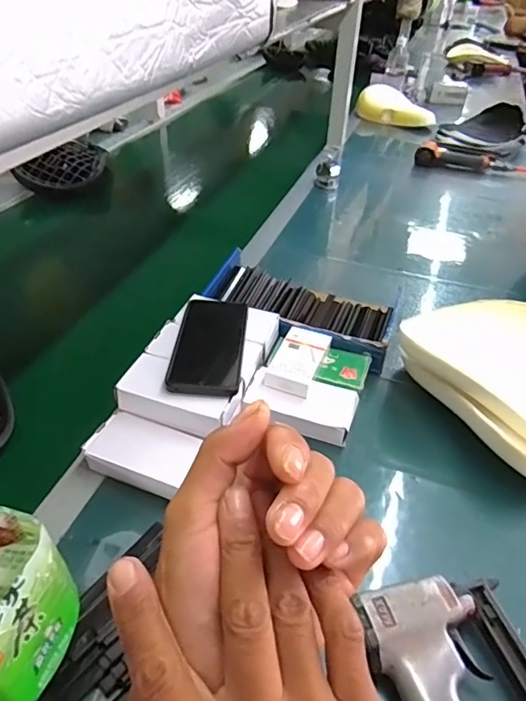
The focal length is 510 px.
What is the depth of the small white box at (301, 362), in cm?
61.4
